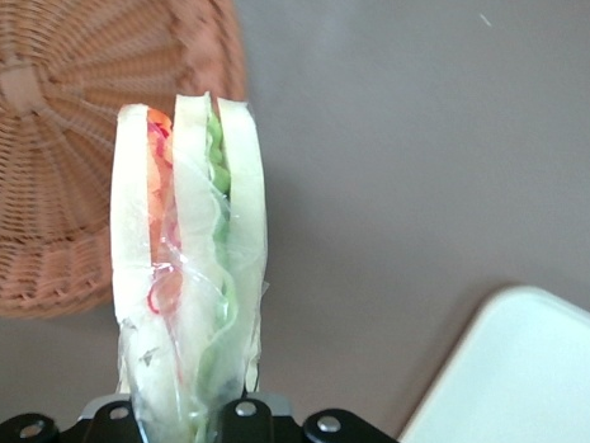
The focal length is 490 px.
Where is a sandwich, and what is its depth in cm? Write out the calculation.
Position in the image: (190, 259)
Opposite edges: (113, 293), (261, 287)
Apparent size = √((261 - 113)² + (293 - 287)²) = 148 px
Actual size ≈ 3.9 cm
Depth = focal length × actual size / apparent size = 490 × 3.9 / 148 = 12.9 cm
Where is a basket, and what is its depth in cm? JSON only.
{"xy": [8, 95], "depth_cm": 34.5}
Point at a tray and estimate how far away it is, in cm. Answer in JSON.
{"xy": [542, 399], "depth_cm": 37.8}
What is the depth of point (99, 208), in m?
0.355
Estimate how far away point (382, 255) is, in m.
0.364
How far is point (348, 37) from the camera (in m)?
0.336
